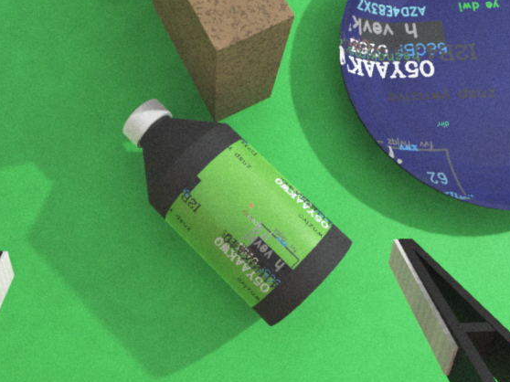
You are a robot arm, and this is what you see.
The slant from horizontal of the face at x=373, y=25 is 24°.
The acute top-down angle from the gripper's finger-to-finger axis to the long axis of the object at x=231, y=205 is 47°.
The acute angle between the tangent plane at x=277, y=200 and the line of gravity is 64°.
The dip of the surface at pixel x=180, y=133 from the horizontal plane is 38°.
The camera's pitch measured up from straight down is 13°.
